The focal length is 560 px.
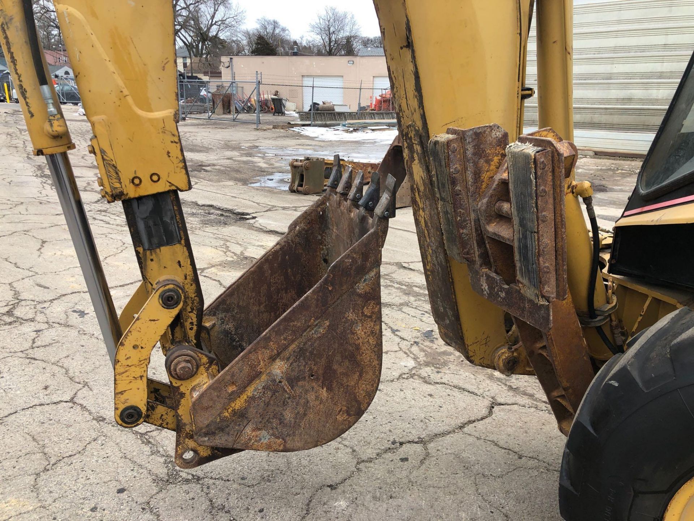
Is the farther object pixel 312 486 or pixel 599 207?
pixel 599 207

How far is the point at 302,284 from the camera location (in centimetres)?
272

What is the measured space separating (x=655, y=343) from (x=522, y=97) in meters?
0.96

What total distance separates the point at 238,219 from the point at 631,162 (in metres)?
9.93

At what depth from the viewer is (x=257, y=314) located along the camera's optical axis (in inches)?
103

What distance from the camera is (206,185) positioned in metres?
9.89

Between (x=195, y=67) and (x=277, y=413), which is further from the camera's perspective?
(x=195, y=67)

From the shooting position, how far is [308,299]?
1825mm

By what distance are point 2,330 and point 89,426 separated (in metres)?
1.54

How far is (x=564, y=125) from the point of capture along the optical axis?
2320 millimetres

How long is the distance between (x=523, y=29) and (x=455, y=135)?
0.53 m

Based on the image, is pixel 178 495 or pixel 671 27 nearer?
pixel 178 495

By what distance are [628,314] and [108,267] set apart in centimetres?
458

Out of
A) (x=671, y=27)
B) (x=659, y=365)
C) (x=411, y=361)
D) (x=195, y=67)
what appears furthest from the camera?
(x=195, y=67)

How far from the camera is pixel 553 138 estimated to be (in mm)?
1555

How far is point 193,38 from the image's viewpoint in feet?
170

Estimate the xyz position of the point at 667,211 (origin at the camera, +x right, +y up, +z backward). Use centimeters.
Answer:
(104, 16, -180)

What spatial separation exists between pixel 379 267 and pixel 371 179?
0.39 m

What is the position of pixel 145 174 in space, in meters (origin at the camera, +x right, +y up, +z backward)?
(-0.58, 0.25, -1.61)

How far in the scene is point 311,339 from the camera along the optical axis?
73.5 inches

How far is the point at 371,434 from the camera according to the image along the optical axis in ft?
9.37

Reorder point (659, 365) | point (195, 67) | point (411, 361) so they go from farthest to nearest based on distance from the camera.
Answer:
1. point (195, 67)
2. point (411, 361)
3. point (659, 365)

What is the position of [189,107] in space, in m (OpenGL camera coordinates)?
(-7.78, 7.58, -27.62)
